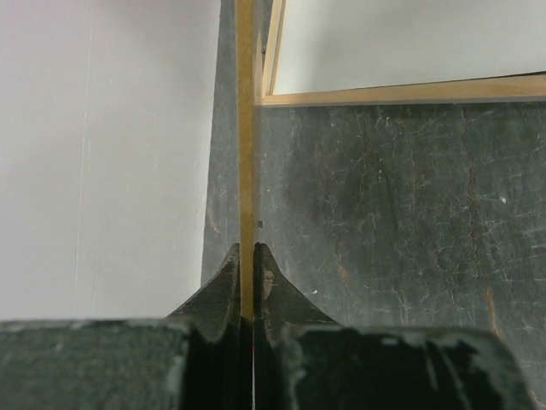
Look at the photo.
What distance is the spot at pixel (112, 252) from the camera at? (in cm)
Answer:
67.5
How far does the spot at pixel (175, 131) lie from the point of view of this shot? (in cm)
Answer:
73.3
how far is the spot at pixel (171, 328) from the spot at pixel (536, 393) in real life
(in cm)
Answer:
38.4
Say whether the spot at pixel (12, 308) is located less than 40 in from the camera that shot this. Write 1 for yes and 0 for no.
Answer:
1
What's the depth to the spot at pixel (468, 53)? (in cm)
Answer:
36.1
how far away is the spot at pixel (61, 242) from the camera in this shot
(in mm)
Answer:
621
